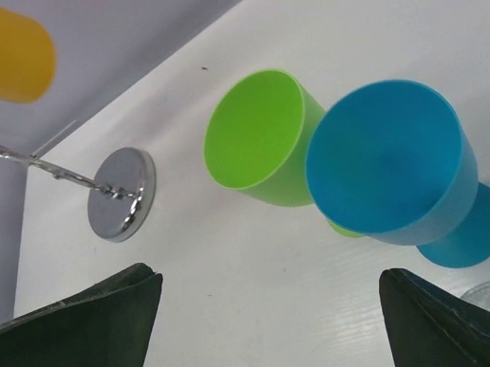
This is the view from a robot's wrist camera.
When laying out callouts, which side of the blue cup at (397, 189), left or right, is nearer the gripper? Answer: left
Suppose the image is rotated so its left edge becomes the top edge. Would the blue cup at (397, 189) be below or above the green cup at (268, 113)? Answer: below
